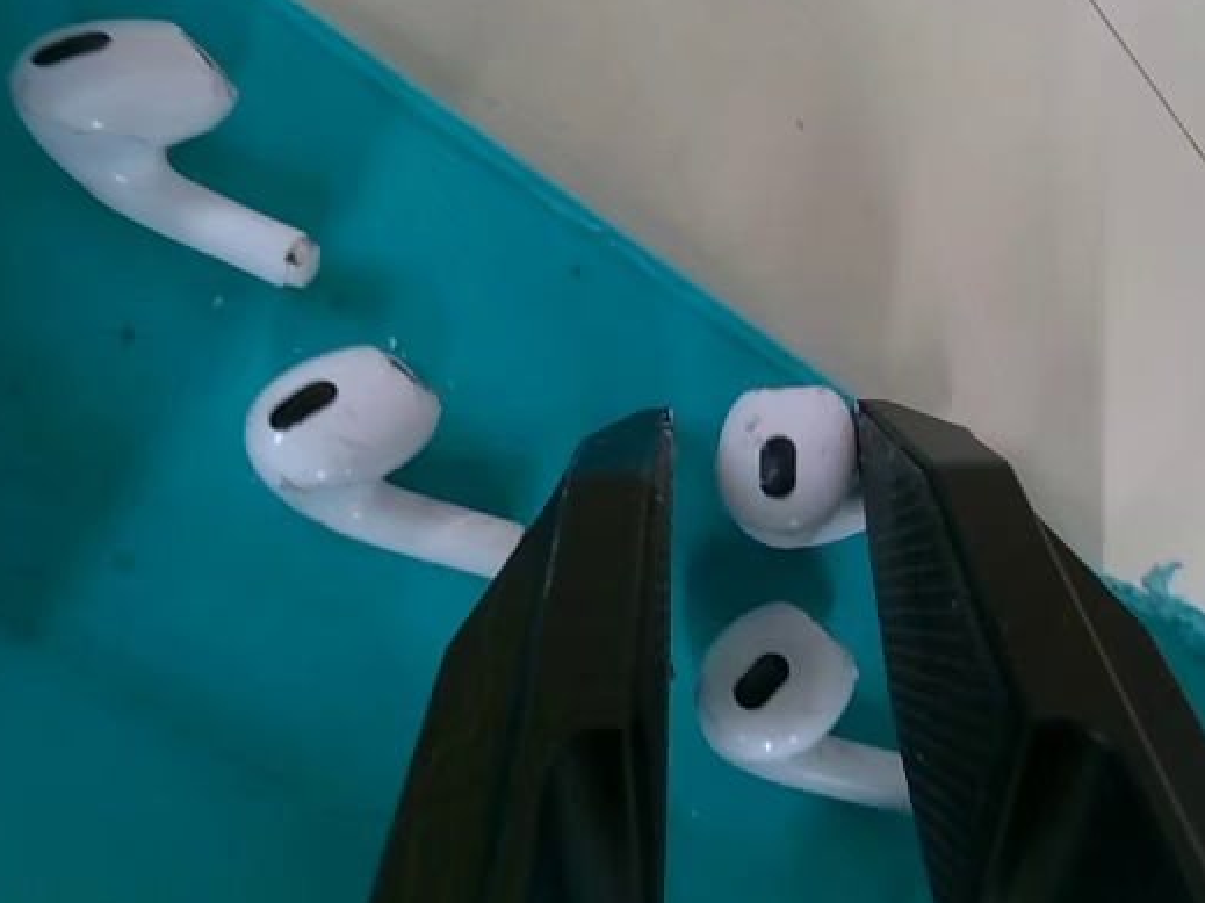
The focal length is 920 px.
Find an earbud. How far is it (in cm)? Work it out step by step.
Position in the image: (344, 416)
Opposite edges: (336, 531), (439, 414)
Size in the image = √((439 − 336)² + (531 − 414)²) = 156 px
True size ≈ 1.6 cm
Depth = focal length × true size / size in the image = 920 × 1.6 / 156 = 9.4 cm
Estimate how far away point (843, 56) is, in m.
0.120
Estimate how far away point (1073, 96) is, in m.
0.127
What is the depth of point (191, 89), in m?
0.090
